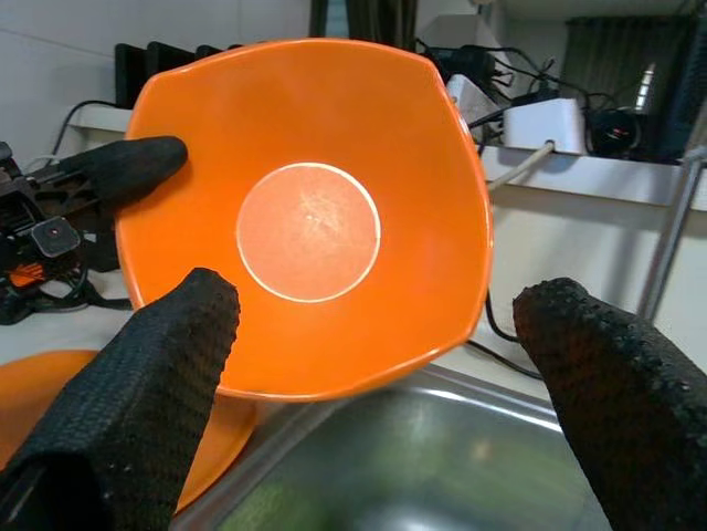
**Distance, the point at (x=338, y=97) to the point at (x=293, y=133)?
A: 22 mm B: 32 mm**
B: 32 mm

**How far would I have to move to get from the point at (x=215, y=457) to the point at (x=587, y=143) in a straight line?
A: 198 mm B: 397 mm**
B: 397 mm

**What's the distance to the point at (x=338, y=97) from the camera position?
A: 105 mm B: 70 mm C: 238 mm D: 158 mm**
C: 238 mm

